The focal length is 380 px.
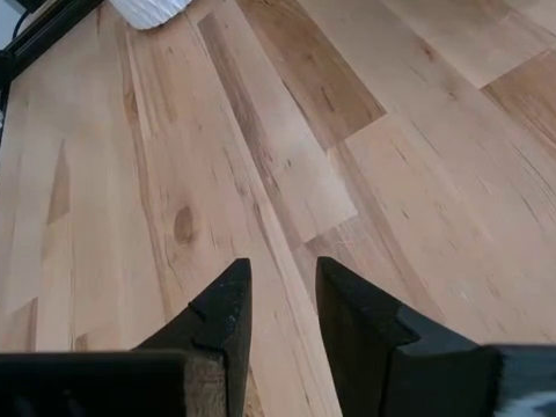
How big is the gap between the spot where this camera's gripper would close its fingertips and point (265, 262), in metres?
0.115

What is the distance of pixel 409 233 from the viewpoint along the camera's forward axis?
19.5 cm

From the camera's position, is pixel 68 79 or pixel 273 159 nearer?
pixel 273 159

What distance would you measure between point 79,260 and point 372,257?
0.238 meters

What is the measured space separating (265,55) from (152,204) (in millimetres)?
151

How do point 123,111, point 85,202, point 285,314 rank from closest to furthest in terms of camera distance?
point 285,314
point 85,202
point 123,111

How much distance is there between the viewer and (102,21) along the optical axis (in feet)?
1.623

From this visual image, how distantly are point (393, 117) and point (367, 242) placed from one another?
7.9 centimetres

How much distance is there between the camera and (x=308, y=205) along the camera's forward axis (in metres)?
0.228

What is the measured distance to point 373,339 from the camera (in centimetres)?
6.9

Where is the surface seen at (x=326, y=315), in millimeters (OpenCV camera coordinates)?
(12, 26, 93)

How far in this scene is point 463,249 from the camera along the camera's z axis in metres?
0.181

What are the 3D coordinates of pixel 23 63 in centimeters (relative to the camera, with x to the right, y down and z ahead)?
(-39.3, -22.5, 55.2)

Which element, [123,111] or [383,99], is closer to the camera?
[383,99]

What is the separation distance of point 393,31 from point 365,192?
0.120 metres

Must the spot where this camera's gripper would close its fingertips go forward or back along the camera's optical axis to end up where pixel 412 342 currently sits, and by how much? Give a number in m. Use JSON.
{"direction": "back", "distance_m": 0.046}

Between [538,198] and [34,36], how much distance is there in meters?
0.660

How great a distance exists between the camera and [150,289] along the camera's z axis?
254 mm

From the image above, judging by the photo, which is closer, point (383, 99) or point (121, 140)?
point (383, 99)

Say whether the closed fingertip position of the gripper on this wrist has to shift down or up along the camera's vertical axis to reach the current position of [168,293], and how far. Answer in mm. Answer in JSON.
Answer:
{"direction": "down", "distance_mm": 37}

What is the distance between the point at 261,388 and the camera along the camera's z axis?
193 mm

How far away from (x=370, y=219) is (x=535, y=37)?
13.1cm

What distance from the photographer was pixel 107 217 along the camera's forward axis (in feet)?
1.014

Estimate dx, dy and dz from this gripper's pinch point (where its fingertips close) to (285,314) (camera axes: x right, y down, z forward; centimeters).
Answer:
(0.1, 3.8, 9.5)

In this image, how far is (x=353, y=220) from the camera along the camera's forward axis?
8.32 inches

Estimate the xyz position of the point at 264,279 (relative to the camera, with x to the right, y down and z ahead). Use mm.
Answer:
(-8, 41, 219)

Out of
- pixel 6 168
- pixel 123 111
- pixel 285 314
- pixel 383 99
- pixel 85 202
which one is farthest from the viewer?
pixel 6 168
